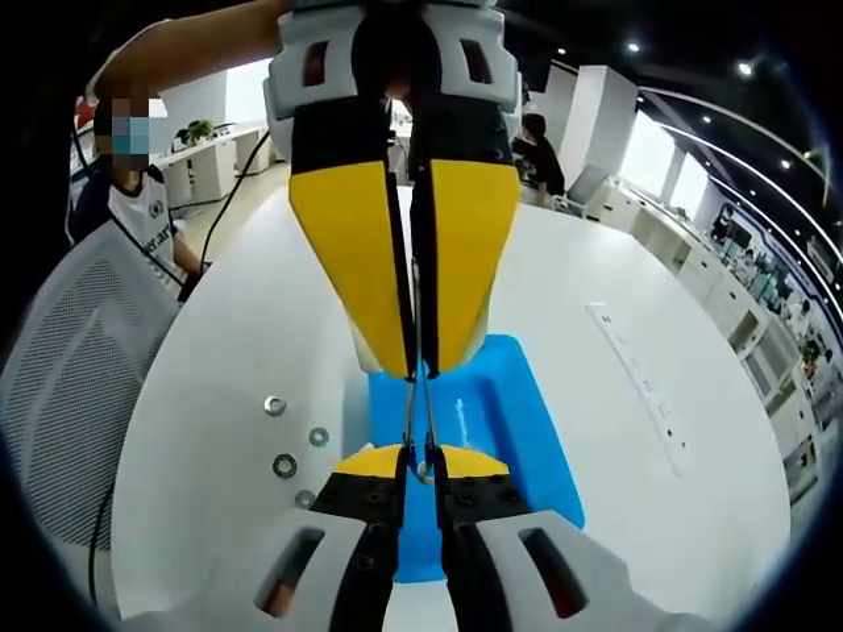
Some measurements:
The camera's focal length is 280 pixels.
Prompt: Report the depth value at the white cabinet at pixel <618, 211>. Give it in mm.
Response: Approx. 2412 millimetres.

